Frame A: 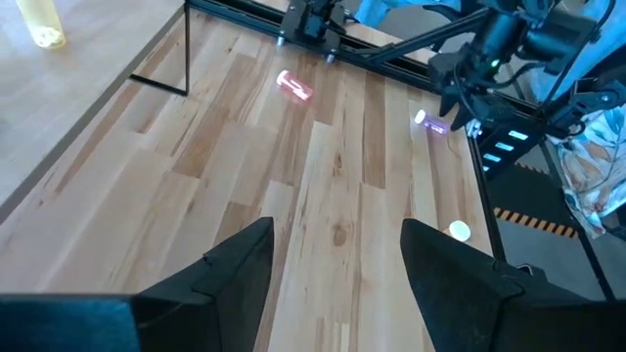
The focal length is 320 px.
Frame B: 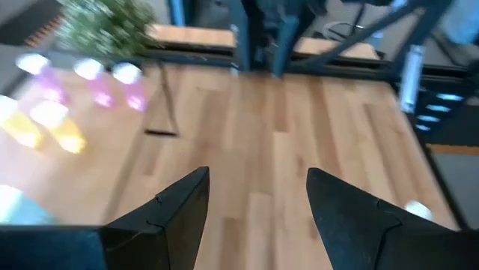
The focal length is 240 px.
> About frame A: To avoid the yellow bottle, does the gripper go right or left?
Right.
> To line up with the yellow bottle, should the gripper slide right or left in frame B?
Left.
